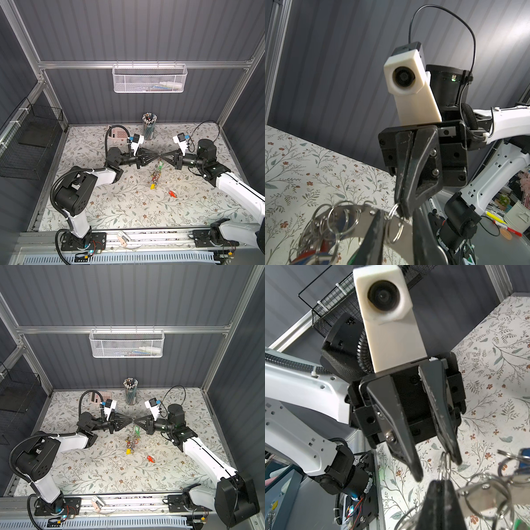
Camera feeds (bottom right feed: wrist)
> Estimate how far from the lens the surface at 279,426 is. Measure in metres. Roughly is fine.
0.42 metres from the camera.
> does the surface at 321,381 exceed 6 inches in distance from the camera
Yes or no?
Yes.
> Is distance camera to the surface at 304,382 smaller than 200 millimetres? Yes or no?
No.
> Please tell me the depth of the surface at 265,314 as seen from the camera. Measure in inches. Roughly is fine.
Maybe 25 inches.
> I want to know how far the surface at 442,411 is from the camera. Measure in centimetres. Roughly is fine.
Around 12 centimetres.
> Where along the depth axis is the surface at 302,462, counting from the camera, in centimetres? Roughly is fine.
Estimated at 46 centimetres.
